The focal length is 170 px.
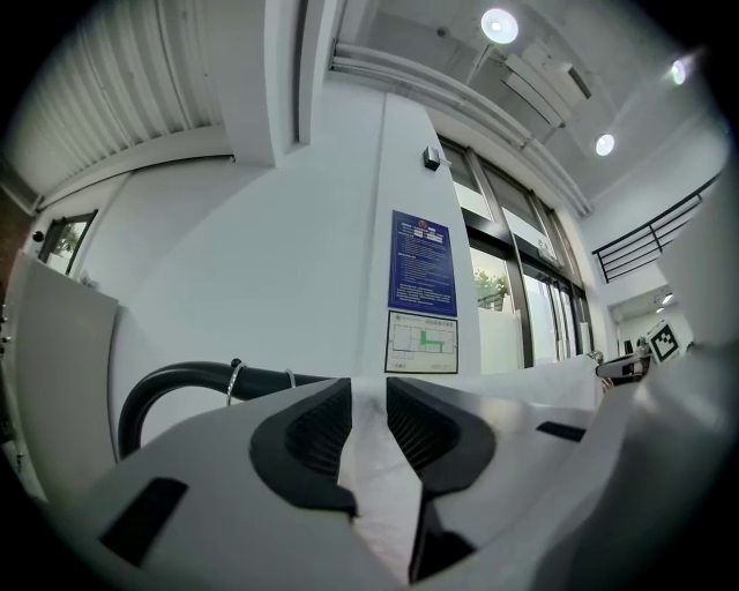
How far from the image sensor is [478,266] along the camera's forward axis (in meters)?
1.327

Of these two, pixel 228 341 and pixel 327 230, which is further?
pixel 327 230

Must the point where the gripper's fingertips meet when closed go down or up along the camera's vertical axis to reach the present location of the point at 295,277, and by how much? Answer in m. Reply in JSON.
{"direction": "up", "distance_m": 0.111}

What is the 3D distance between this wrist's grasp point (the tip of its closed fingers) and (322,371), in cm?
44.2

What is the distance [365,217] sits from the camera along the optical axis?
700 millimetres

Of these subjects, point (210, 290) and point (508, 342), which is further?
point (508, 342)

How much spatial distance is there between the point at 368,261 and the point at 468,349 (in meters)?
0.525

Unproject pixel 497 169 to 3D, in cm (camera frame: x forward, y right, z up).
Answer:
(228.6, 224.3, 222.8)

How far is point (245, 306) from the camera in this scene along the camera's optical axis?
0.491m

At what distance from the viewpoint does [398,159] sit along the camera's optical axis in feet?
2.948

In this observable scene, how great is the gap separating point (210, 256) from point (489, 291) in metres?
1.753

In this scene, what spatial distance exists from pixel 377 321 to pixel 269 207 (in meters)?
0.628

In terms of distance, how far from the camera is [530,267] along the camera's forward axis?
4.921 ft

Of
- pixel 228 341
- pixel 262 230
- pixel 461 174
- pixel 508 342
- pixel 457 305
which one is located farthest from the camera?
pixel 461 174

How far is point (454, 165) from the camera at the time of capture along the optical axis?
75.76 inches

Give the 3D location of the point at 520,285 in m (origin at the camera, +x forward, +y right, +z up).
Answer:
(1.274, 1.333, 0.080)

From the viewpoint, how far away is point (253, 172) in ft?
2.140

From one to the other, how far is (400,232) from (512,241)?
4.749 feet

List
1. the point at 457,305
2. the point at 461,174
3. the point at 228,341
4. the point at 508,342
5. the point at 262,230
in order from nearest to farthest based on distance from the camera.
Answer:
the point at 228,341
the point at 262,230
the point at 457,305
the point at 508,342
the point at 461,174

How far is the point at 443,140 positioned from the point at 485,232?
198.9 centimetres

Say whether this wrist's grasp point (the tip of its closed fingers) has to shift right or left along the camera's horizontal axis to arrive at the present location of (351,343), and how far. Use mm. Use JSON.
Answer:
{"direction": "left", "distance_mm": 66}

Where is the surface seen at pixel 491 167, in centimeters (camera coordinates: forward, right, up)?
(228.8, 211.4, 222.1)

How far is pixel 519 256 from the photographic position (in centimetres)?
133.8

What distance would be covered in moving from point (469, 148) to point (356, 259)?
3.020 m

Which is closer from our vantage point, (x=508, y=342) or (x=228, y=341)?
(x=228, y=341)

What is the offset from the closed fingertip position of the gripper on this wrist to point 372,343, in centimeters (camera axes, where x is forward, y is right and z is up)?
(43.7, -0.1, -10.3)

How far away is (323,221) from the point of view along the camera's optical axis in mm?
650
